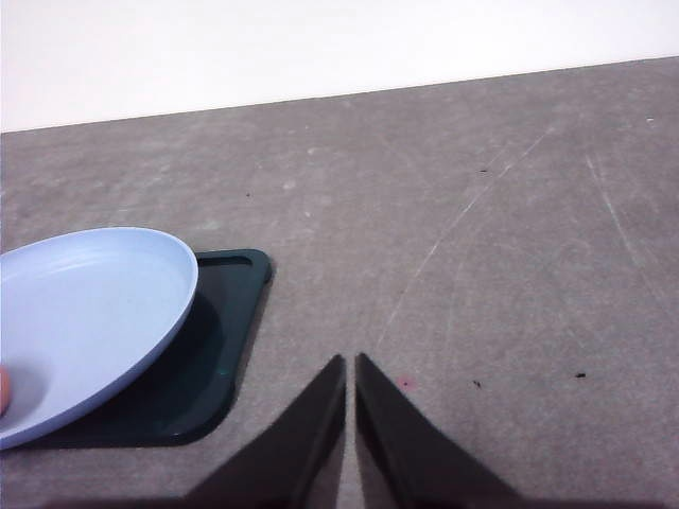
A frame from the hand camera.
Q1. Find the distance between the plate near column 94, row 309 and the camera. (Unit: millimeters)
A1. Its depth is about 328 mm.

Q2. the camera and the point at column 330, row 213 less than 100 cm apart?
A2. yes

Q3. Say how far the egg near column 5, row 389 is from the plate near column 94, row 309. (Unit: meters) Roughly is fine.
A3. Approximately 0.08 m.

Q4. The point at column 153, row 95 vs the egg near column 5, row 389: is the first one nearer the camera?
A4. no

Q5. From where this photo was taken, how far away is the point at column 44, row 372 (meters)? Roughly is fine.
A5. The depth is 0.28 m.

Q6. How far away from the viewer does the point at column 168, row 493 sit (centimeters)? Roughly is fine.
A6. The depth is 22 cm.

